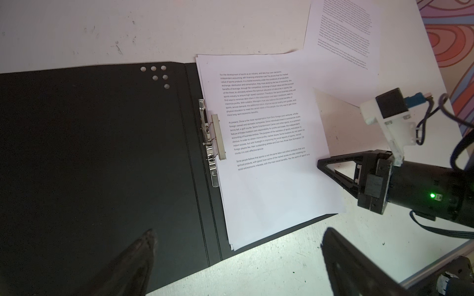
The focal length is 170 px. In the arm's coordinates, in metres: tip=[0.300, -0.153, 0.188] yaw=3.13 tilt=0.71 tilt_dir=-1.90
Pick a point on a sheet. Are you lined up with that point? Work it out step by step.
Sheet: at (277, 191)
Where the gripper would land if lowered vertically: (207, 203)
Error right in the image ≈ 0.122 m
Error up in the image ≈ 0.013 m
Image right, in the arm's axes = (cos(yaw), sin(yaw)) = (cos(3.13), sin(3.13)) = (-1.000, 0.012)
Image up, in the arm's axes = (-sin(yaw), cos(yaw)) = (-0.012, -1.000)
Move = error right × image right + error up × image up = 0.122 × (-1.000, 0.012) + 0.013 × (-0.012, -1.000) = (-0.122, -0.012) m
Goal = tip + move = (0.300, -0.153) + (-0.122, -0.012) = (0.178, -0.165) m
Length of the move = √((-0.122)² + (-0.012)²) = 0.123 m
Lined up (within 0.02 m)? 0.123 ≥ 0.02, so no
